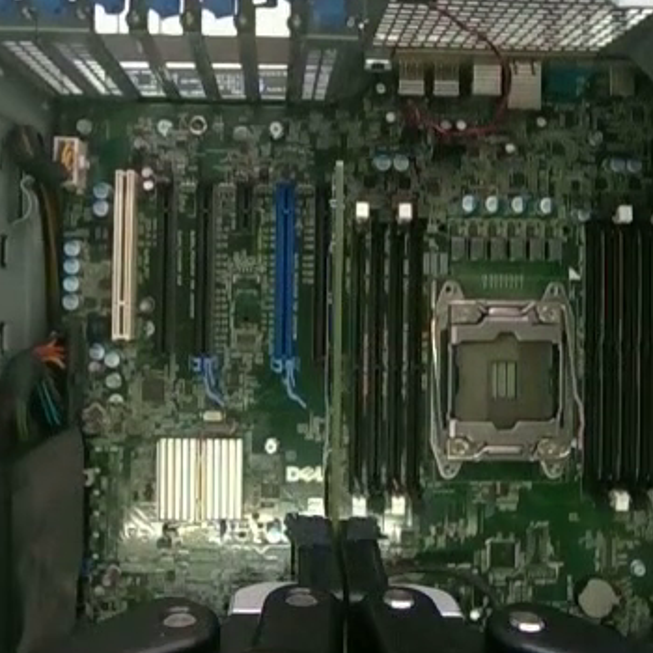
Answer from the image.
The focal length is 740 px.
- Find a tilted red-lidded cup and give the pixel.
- not found
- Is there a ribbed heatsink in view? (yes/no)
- yes
